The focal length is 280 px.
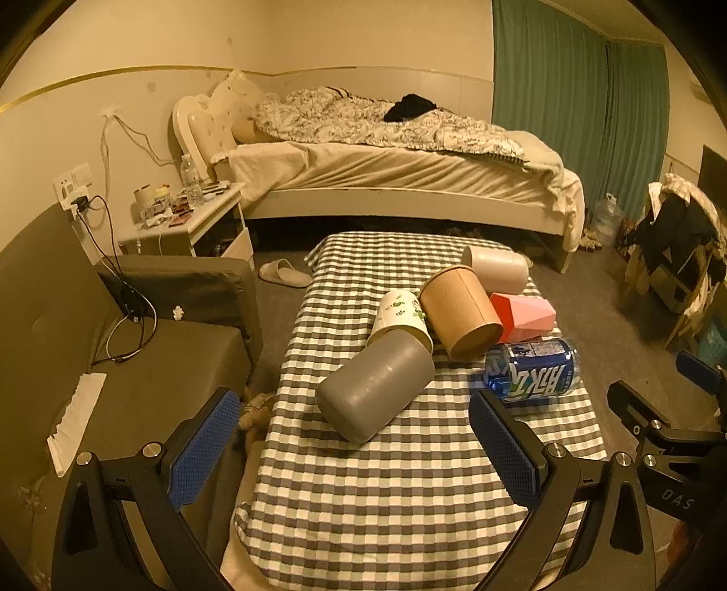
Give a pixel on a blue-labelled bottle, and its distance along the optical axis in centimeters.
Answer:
(532, 371), 23.2 centimeters

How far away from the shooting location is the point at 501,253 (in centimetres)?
38.1

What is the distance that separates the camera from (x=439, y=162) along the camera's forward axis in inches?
42.43

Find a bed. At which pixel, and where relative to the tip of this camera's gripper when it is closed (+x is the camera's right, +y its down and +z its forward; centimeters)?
(386, 173), offset (15.1, -64.7, 100.3)

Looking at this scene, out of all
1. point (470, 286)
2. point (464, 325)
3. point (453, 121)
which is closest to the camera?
point (464, 325)

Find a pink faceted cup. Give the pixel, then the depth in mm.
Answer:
(523, 316), 296 mm

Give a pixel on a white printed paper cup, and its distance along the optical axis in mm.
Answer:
(400, 318), 282 mm

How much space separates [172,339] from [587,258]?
8.069ft

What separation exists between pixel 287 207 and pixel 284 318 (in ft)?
1.765

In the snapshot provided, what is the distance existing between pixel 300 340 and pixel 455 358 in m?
0.193

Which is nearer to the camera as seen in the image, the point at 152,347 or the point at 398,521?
the point at 398,521

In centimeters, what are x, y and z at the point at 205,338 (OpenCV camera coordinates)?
(-36.8, 6.8, 62.7)

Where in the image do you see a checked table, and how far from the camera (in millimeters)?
[409, 478], 222 millimeters

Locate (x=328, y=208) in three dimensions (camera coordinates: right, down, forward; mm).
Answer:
(-115, -477, 1238)

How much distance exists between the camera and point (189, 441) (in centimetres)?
7.0

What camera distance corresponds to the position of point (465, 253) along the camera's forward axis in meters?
0.411

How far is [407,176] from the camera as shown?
3.732 ft

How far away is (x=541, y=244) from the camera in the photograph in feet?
4.875

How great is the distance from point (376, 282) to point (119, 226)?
105.3 cm

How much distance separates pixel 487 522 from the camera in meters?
0.178

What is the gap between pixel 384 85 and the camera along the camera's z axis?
75.73 inches

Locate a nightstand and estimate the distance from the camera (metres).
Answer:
(203, 217), 0.826 metres

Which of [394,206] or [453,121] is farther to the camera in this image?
[453,121]
